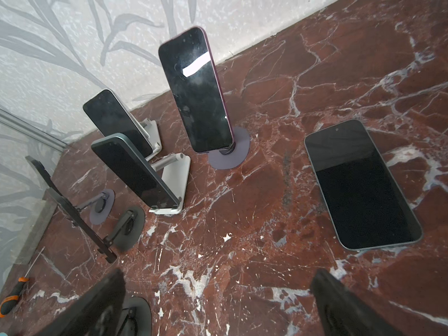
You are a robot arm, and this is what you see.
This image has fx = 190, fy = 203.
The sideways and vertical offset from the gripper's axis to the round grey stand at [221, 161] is 1.4 centimetres to the right and 5.4 centimetres down.
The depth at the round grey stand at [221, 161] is 34.1 centimetres.
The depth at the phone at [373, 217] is 20.3 centimetres.
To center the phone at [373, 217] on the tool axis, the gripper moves 17.1 centimetres to the right and 4.7 centimetres down.
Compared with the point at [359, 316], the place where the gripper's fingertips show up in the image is higher.
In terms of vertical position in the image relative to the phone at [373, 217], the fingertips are further down.
